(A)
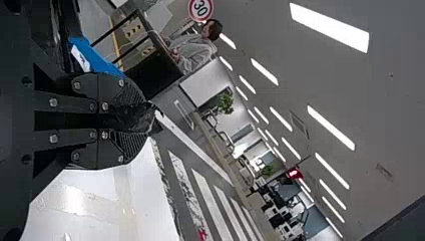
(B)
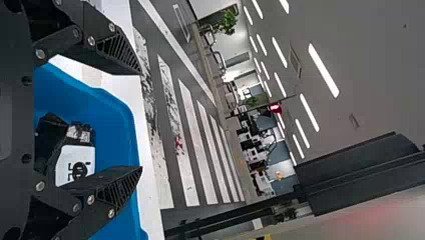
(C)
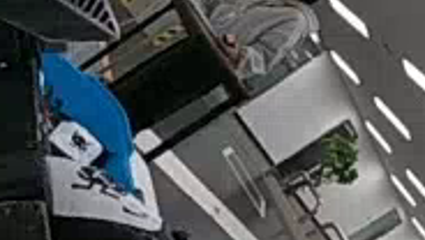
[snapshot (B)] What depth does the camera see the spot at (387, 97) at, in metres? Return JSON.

{"result_m": 2.78}

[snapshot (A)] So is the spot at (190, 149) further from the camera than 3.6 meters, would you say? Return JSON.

{"result": true}

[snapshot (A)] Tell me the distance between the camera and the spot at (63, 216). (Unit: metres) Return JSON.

{"result_m": 0.32}

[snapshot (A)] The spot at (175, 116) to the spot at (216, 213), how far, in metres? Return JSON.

{"result_m": 2.86}

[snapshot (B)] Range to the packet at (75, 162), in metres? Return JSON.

{"result_m": 0.27}

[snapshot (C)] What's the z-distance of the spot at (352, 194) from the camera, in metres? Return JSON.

{"result_m": 8.04}

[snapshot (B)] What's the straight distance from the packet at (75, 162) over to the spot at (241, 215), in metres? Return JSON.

{"result_m": 1.32}

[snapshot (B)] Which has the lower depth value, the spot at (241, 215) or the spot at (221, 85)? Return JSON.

{"result": "spot at (241, 215)"}

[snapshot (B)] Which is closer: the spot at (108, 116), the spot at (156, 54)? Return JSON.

{"result": "spot at (108, 116)"}

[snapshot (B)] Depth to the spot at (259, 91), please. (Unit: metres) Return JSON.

{"result_m": 7.61}

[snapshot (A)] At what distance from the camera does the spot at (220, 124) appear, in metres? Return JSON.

{"result_m": 8.14}

